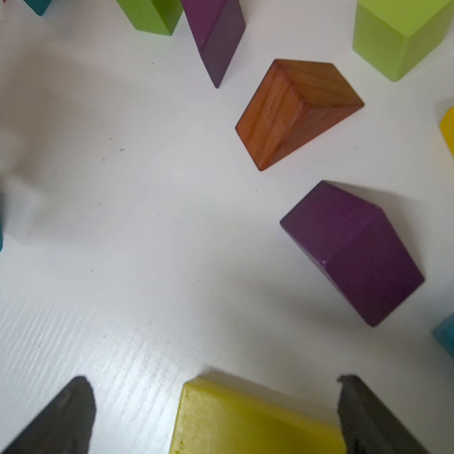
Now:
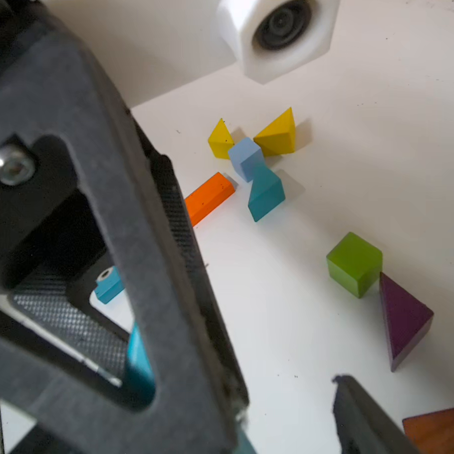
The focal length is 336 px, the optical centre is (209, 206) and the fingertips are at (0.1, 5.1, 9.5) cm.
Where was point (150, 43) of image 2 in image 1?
out of view
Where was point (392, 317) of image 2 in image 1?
[190, 15]
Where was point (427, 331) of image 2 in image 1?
[241, 25]
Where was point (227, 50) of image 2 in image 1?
out of view
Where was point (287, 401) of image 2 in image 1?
[116, 178]
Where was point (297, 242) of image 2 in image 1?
[92, 13]
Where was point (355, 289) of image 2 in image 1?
[161, 23]
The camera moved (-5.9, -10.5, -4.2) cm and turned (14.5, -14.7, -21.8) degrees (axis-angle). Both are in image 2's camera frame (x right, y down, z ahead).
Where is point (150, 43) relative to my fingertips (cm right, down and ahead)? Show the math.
Match in image 1: out of view, so can't triangulate
Depth ≈ 9.7 cm
Right of the camera ≈ -1.7 cm
Down from the camera ≈ -4.4 cm
Offset = (right, down, depth) − fingertips = (-1.7, -4.4, 9.7) − (0.1, 5.1, 9.5) = (-1.8, -9.5, 0.2) cm
If I closed now, would that point be between the fingertips? no
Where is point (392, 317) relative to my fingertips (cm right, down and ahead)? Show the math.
Match in image 1: (190, 15)
Lens distortion: small, but non-square pixels can throw off triangulation
Depth ≈ 22.4 cm
Right of the camera ≈ 12.2 cm
Down from the camera ≈ 6.9 cm
Offset = (right, down, depth) − fingertips = (12.2, 6.9, 22.4) − (0.1, 5.1, 9.5) = (12.1, 1.8, 12.9) cm
If I closed now, would that point be between the fingertips? no
